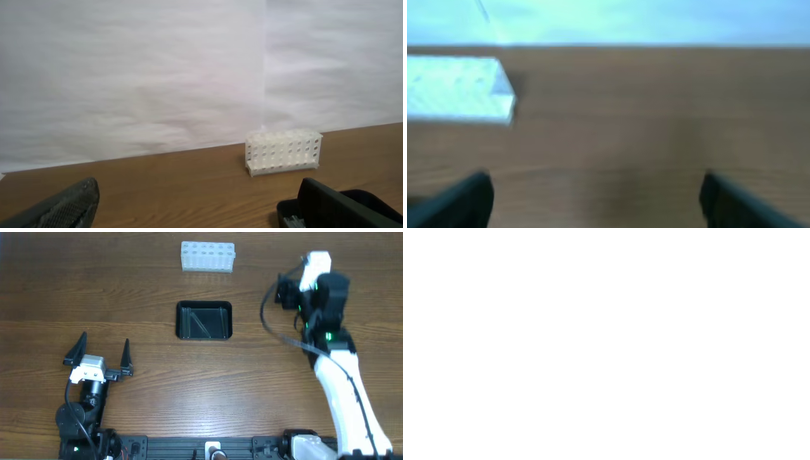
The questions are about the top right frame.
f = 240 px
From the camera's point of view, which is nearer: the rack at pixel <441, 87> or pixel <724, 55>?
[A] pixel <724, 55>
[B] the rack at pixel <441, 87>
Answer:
[B]
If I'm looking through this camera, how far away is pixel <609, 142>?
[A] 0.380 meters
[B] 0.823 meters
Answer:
[A]
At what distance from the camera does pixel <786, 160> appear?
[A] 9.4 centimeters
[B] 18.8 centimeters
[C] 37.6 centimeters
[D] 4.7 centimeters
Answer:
[C]
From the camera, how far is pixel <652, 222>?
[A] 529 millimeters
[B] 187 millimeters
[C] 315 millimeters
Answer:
[C]
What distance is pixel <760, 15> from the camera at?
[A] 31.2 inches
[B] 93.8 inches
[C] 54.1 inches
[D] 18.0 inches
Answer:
[D]
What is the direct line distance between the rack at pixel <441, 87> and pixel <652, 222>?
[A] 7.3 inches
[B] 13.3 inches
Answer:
[B]
